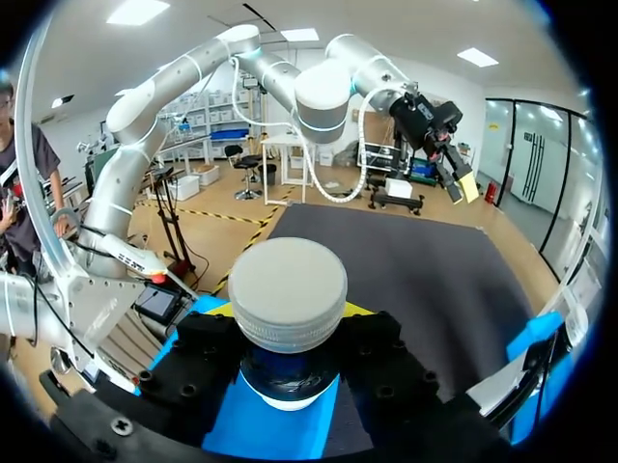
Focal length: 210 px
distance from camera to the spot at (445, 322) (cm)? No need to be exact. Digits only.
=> 25
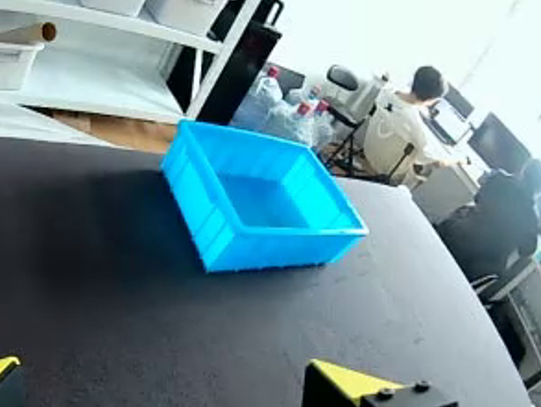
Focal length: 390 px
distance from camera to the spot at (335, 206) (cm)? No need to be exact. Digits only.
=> 54
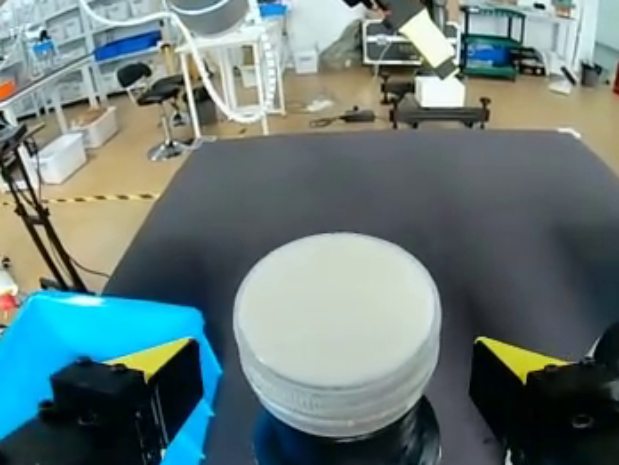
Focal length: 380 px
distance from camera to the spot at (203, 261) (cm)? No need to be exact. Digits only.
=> 38
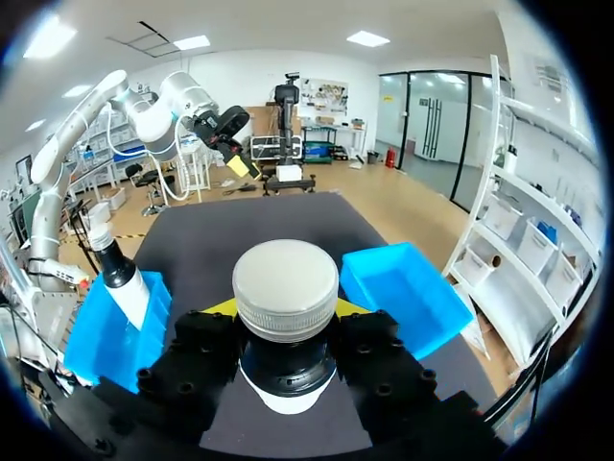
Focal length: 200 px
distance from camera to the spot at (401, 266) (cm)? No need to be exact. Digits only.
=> 40
